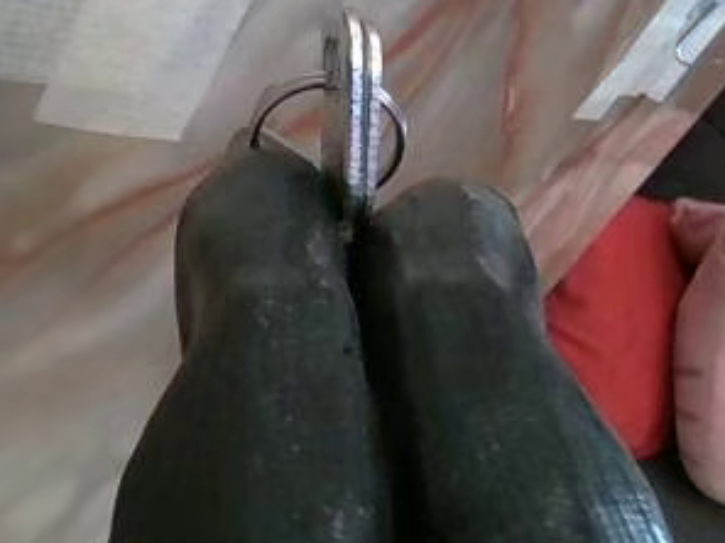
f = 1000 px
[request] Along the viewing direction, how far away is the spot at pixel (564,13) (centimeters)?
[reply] It's roughly 25.3 centimeters from the lens.
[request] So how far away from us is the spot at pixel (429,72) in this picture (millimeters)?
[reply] About 214 millimeters from the camera.
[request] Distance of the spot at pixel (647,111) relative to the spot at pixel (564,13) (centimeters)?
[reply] Looks like 18.0 centimeters.
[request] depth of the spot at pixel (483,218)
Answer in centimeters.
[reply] Close to 9.1 centimeters.
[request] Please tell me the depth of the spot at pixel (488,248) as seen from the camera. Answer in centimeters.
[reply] About 8.5 centimeters.
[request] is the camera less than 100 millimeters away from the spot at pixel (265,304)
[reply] Yep
